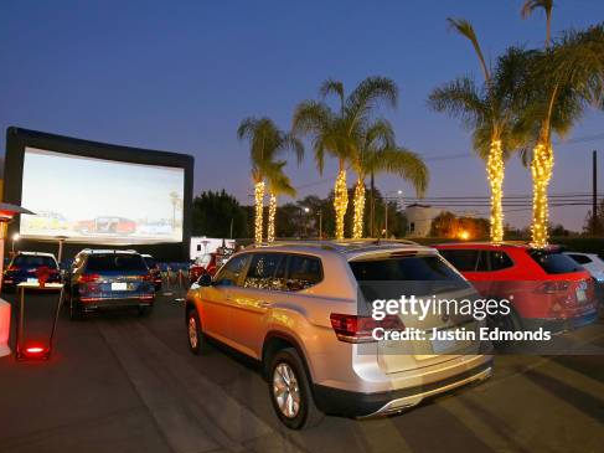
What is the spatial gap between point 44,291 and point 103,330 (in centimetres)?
802

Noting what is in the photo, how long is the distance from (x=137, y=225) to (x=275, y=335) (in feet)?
76.5

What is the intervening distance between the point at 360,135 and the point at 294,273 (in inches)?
573

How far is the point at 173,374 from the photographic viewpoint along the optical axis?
6.24 metres

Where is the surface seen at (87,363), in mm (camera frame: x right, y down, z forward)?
(-3182, 2022, 6682)

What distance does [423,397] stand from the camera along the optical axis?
385 cm

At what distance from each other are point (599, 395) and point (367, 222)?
53.4 meters

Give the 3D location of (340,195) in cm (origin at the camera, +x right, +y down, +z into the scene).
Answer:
(157, -127, 1898)

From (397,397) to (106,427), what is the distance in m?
2.79

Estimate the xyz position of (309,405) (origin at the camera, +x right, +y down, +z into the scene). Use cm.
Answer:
(6, 161, 412)

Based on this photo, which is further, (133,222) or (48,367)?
(133,222)

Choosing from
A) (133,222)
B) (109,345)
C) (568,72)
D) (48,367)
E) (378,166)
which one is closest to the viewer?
(48,367)

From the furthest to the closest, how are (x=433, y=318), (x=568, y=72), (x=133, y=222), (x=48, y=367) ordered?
(x=133, y=222)
(x=568, y=72)
(x=48, y=367)
(x=433, y=318)

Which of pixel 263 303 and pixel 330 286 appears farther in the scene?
pixel 263 303

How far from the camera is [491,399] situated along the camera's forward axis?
203 inches

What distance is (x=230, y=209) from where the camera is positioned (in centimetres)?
6235

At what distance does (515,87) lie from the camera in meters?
14.6

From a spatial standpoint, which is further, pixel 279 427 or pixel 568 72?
pixel 568 72

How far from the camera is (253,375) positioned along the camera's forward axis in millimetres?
6188

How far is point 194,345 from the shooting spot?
23.5 ft

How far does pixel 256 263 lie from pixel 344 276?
175 cm

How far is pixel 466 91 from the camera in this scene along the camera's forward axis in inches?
601

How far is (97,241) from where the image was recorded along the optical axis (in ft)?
80.7
